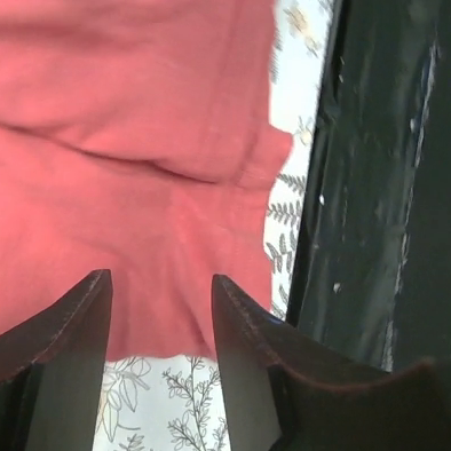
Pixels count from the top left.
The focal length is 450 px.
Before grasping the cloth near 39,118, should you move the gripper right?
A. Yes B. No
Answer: B
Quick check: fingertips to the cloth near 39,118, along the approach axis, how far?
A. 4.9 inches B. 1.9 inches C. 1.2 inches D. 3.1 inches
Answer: D
